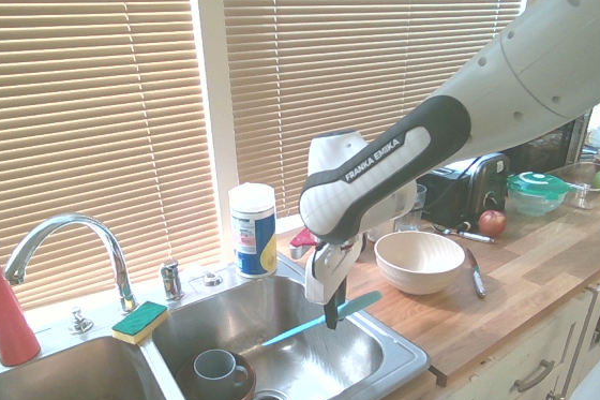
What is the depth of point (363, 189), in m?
0.51
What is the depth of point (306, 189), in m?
0.57
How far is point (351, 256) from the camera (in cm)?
77.9
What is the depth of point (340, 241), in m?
0.56
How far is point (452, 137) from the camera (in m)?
0.42
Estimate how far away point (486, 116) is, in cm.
41.7
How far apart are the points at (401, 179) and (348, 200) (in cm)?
7.4
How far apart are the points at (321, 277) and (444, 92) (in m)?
0.33
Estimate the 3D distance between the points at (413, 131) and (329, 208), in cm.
14.2
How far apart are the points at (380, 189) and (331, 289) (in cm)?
25.4
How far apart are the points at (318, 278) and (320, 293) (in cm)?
2.5
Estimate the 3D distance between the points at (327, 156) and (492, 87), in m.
0.27
